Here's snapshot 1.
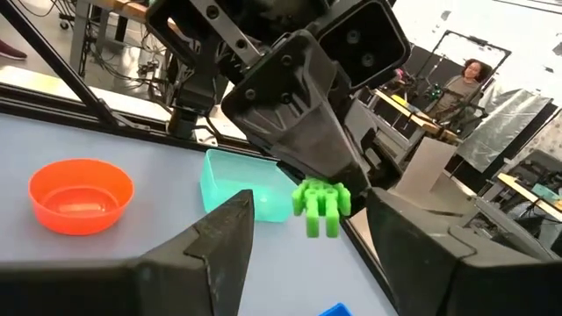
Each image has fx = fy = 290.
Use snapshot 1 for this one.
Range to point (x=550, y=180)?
Its depth is about 1.51 meters.
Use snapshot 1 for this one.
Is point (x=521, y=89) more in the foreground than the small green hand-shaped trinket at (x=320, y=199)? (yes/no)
no
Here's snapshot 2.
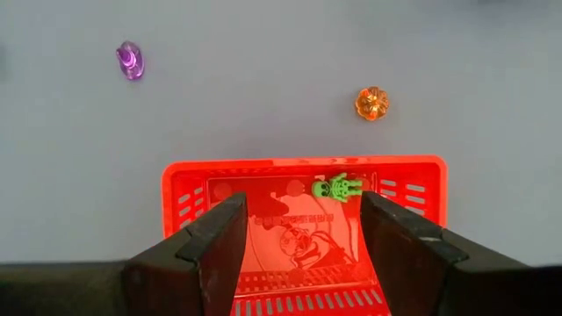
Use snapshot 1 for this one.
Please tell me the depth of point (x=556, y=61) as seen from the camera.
Estimated at 2.35 meters.
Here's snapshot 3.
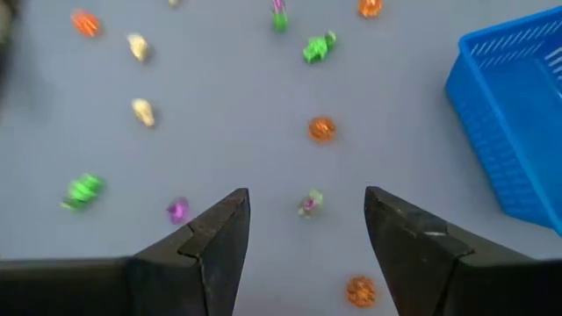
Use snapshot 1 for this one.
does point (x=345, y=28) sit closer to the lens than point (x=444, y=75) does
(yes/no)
yes
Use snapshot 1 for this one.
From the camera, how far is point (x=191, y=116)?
Roughly 0.64 meters.
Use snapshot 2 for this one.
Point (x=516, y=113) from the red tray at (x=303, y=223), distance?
0.20 meters
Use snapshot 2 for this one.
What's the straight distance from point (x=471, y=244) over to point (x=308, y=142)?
My estimate is 0.15 meters.
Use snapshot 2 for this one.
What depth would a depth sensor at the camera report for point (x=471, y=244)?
Around 0.07 meters.
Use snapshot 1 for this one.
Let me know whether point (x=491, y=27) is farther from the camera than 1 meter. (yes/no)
yes
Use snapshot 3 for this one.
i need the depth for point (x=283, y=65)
Estimated at 0.28 meters.
